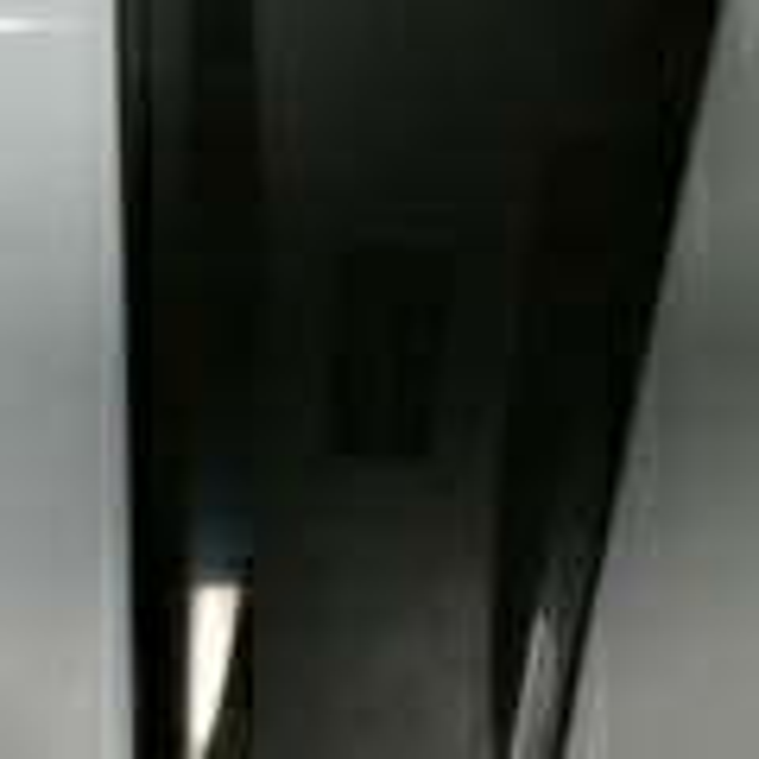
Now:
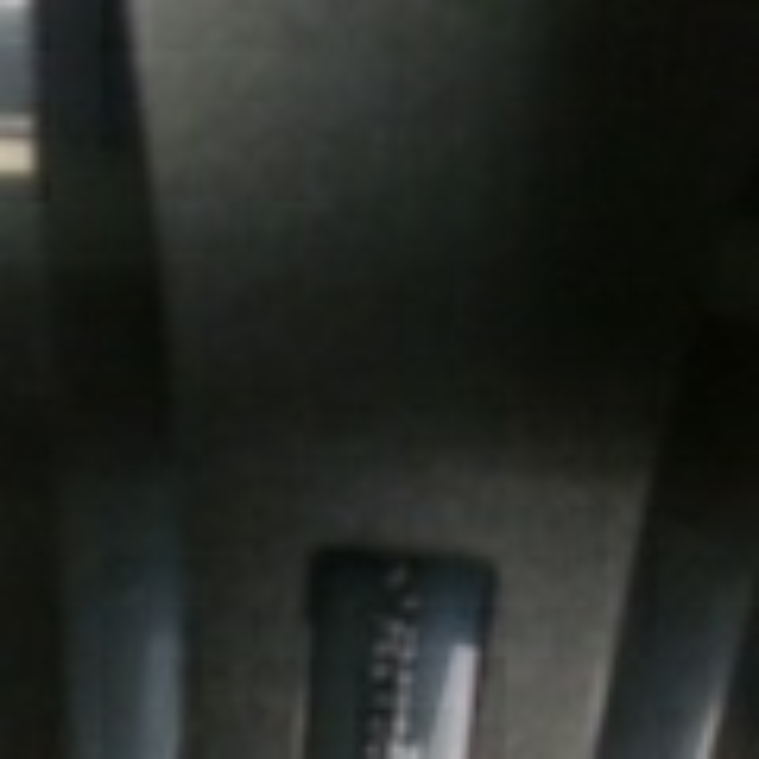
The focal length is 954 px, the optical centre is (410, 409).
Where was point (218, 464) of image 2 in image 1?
[286, 189]
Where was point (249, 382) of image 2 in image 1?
[306, 132]
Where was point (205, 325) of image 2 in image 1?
[280, 95]
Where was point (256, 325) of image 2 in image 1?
[310, 94]
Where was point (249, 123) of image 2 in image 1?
out of view
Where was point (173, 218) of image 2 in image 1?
[263, 24]
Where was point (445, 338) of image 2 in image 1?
[424, 101]
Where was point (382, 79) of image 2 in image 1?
out of view
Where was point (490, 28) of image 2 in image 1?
out of view
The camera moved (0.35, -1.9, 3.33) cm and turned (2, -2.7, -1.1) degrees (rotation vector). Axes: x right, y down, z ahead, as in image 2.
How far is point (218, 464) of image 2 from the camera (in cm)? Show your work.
Same point in image 1: (286, 189)
Lens distortion: small
Without the rotation = (286, 189) rotated by (-2, 2.7, 1.1) degrees = (336, 223)
Shift in y = 223 - 464 = -241 px
Pixels from centre = 223 - 409 = -186 px
Depth = (focal length * move down - pixels from centre * move ahead) / shift = (954 * (-1.9) - (-186) * 3.33) / (-241) = (-1812.6 - (-619.38)) / (-241) = -1193.22 / (-241) = 5.0 cm
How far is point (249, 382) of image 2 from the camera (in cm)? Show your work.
Same point in image 1: (306, 132)
Lens distortion: small
Without the rotation = (306, 132) rotated by (-2, 2.7, 1.1) degrees = (357, 167)
Shift in y = 167 - 382 = -215 px
Pixels from centre = 167 - 409 = -242 px
Depth = (focal length * move down - pixels from centre * move ahead) / shift = (954 * (-1.9) - (-242) * 3.33) / (-215) = (-1812.6 - (-805.86)) / (-215) = -1006.74 / (-215) = 4.7 cm
